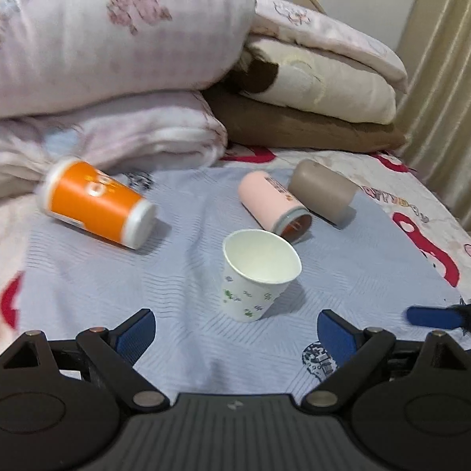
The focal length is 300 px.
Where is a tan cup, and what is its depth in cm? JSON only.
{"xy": [322, 194], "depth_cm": 45.1}
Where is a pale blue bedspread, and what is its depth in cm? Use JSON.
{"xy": [189, 348], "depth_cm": 27.1}
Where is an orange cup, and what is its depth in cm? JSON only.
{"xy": [96, 202], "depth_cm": 31.0}
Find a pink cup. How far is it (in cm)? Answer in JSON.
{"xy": [271, 206], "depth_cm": 39.1}
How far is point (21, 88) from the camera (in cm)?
26.8
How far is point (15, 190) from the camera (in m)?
0.363
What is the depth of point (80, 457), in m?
0.039
